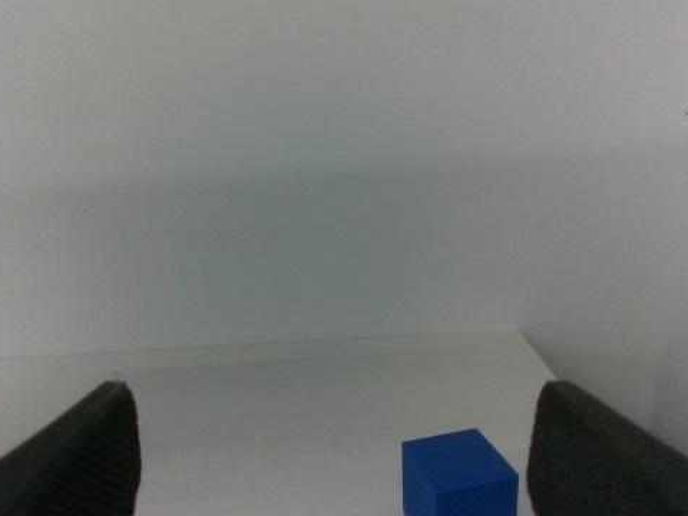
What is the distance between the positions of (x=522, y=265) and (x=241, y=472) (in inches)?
13.99

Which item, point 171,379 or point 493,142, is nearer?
point 171,379

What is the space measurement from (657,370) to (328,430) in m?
0.388

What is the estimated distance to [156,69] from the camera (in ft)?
1.902

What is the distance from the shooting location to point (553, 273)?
670mm

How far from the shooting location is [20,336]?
2.132 ft

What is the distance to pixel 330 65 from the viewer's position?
591mm

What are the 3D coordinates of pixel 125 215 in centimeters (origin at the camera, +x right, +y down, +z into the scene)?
(-21.2, -4.1, 61.9)

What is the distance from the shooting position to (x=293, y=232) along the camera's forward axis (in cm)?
63.7

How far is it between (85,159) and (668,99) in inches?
21.52

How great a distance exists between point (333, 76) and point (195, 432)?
333 millimetres

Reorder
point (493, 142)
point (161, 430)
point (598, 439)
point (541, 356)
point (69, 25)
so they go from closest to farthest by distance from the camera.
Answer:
point (598, 439) → point (161, 430) → point (69, 25) → point (493, 142) → point (541, 356)

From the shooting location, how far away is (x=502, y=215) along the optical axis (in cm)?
64.7

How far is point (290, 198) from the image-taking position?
626 millimetres

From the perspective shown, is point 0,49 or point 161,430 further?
point 0,49

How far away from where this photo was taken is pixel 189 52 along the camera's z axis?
0.578 m

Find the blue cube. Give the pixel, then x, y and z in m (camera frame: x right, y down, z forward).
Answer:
(459, 473), at (0.061, 0.114, 0.349)

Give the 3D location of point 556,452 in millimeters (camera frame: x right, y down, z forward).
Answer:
(35, 32, 110)
